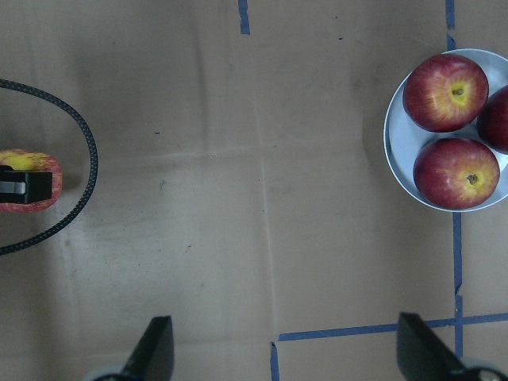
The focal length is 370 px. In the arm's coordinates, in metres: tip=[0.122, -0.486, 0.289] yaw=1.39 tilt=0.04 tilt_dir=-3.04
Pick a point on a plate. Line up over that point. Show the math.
Plate: pixel (405, 138)
Spot straight below the gripper: (269, 224)
Offset right in the image ≈ 0.160 m
Offset up in the image ≈ 0.101 m
Image right, in the arm's axes = (cos(yaw), sin(yaw)) = (cos(1.39), sin(1.39)) = (0.180, 0.984)
Image up, in the arm's axes = (-sin(yaw), cos(yaw)) = (-0.984, 0.180)
Move = offset right × image right + offset up × image up = 0.160 × (0.180, 0.984) + 0.101 × (-0.984, 0.180) = (-0.071, 0.176) m
New position = tip + move = (0.122, -0.486) + (-0.071, 0.176) = (0.051, -0.310) m
Length of the move = √((-0.071)² + 0.176²) = 0.190 m
Lined up already (within 0.02 m)? 0.190 ≥ 0.02, so no
